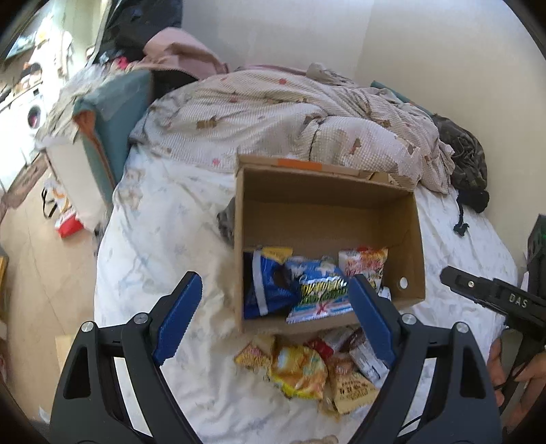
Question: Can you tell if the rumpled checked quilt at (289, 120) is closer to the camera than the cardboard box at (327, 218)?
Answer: No.

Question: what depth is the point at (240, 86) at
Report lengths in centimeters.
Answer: Close to 56.7 cm.

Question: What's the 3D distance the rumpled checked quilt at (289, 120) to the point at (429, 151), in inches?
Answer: They're about 20.2 in apart.

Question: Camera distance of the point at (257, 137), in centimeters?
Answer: Roughly 51.6 cm.

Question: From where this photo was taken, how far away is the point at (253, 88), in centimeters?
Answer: 56.5 cm.

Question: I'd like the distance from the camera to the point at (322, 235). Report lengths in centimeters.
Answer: I'd estimate 34.6 cm.

